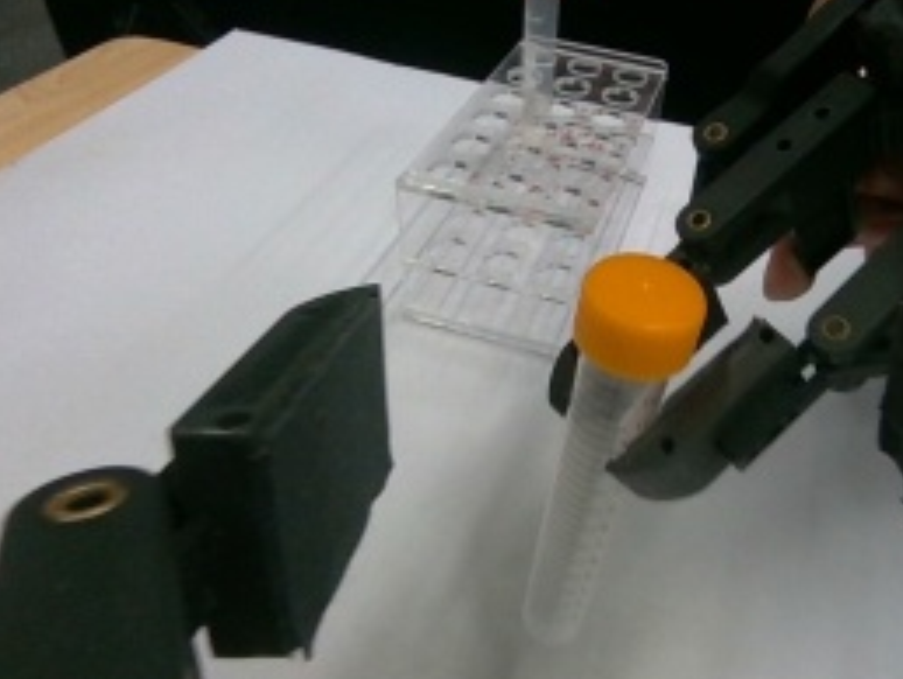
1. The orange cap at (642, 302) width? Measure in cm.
Probably around 2 cm.
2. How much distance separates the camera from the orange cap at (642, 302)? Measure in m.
Around 0.12 m.
